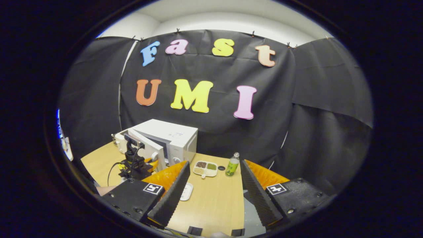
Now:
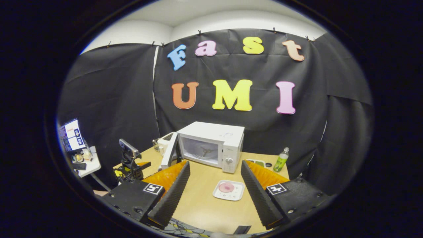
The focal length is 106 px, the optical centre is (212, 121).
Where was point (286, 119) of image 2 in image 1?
[244, 124]
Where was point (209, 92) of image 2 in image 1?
[169, 90]
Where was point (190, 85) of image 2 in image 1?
[153, 82]
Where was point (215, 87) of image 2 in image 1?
[176, 86]
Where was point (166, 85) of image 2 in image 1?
[132, 80]
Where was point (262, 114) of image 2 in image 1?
[219, 117]
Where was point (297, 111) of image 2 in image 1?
[256, 117]
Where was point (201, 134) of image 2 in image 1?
[152, 132]
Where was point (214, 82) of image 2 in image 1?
[175, 81]
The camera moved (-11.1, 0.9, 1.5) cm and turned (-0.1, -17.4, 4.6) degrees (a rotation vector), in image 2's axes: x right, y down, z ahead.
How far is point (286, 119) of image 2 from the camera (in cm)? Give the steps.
In image 1: (244, 124)
Lens distortion: too large to triangulate
Estimated depth ≈ 74.4 cm
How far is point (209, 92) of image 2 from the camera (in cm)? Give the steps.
In image 1: (169, 90)
Lens distortion: too large to triangulate
Estimated depth ≈ 95.6 cm
